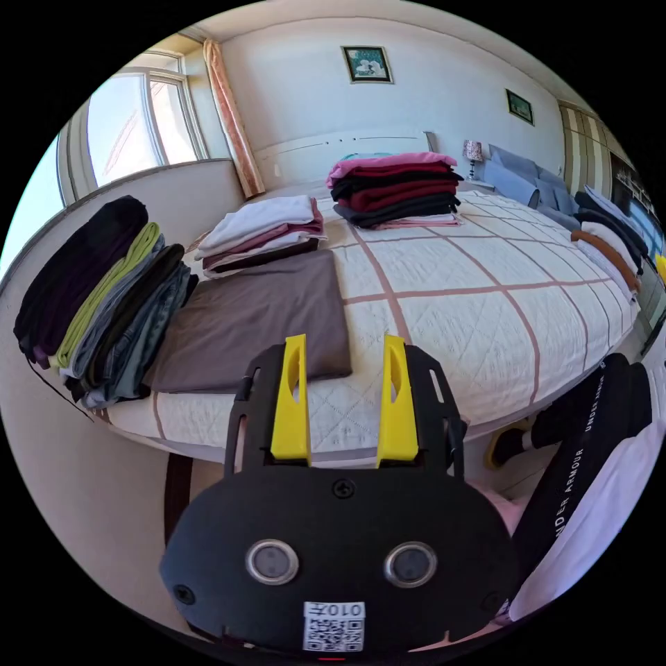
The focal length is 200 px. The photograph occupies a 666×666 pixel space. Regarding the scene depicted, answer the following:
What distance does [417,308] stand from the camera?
25.3cm

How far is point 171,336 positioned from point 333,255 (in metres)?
0.381

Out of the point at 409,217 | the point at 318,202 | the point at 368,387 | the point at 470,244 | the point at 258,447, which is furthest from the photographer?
the point at 318,202

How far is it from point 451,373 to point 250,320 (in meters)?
0.298

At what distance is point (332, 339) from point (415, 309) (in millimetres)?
121

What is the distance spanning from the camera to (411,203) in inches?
16.17

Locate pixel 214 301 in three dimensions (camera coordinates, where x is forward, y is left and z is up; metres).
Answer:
(0.369, 0.261, 0.083)

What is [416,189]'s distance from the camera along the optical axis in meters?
0.385

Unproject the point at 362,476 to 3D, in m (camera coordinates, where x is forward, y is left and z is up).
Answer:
(0.049, -0.008, -0.040)

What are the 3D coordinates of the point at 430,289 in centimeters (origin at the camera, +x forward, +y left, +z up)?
(27.3, -14.6, 7.7)

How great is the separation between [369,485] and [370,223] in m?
0.532

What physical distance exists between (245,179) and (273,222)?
1.888 metres

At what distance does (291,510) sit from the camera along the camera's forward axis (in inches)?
1.59

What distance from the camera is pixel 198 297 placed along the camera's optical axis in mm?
405

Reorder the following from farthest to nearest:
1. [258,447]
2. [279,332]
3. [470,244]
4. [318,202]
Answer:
[318,202]
[470,244]
[279,332]
[258,447]

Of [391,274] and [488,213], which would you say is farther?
[488,213]

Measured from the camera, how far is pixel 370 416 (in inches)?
7.82

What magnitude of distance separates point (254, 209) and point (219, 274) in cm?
21.9

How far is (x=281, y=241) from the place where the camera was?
0.398m

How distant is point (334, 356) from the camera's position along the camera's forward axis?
23.1cm

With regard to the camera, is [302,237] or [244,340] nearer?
[244,340]

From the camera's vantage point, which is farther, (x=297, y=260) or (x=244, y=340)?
(x=297, y=260)

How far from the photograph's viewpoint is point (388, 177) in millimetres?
359
